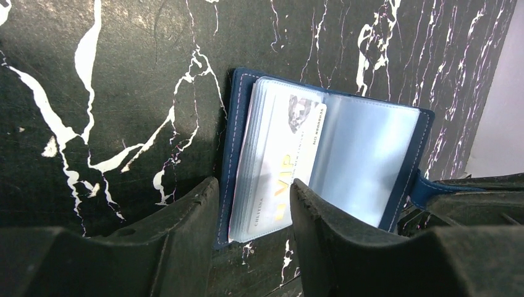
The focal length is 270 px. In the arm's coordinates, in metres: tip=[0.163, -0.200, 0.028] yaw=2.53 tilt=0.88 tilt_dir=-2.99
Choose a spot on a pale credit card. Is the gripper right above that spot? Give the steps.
Pale credit card: at (299, 109)
Going straight down, the gripper lands at: (247, 180)
Gap right in the picture ≈ 0.037 m
Gap up in the picture ≈ 0.037 m
Picture right, in the arm's axes = (cos(yaw), sin(yaw)) = (cos(2.53), sin(2.53)) = (-0.819, 0.574)
Picture up, in the arm's axes = (-sin(yaw), cos(yaw)) = (-0.574, -0.819)
Move = gap right · picture right + gap up · picture up = 0.037 · (-0.819, 0.574) + 0.037 · (-0.574, -0.819) = (-0.052, -0.009) m
Goal = tip + move = (0.163, -0.200) + (-0.052, -0.009) = (0.111, -0.209) m
Distance to move = √((-0.052)² + (-0.009)²) = 0.053 m
Lined up (within 0.02 m)? 0.053 ≥ 0.02, so no
